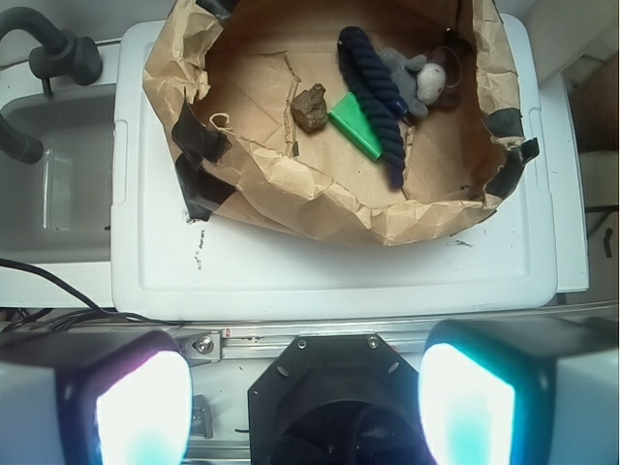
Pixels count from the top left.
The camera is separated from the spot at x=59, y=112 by 13 inches.
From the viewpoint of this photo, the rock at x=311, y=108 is 11 inches away.
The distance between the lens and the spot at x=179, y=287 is 12 inches.
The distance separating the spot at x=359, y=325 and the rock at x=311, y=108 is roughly 8 inches.
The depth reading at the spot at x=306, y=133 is 12 inches.
